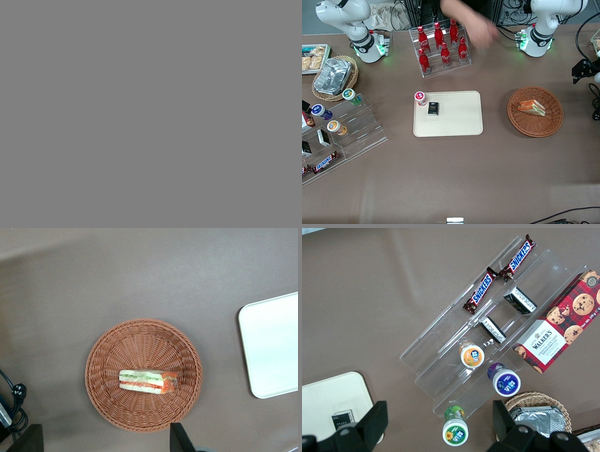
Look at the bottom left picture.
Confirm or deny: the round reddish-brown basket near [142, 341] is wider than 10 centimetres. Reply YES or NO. YES.
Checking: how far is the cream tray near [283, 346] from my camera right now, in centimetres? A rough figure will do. 59 centimetres.
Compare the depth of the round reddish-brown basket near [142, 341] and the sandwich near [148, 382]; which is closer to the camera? The sandwich.
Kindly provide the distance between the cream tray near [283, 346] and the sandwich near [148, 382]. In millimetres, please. 395 millimetres.
